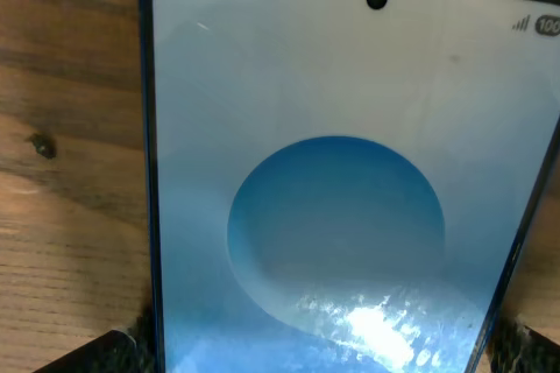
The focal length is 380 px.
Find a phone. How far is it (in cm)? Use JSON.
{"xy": [359, 118], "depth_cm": 6.8}
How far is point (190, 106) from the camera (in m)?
0.067
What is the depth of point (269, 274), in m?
0.080
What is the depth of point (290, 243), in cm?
7.8
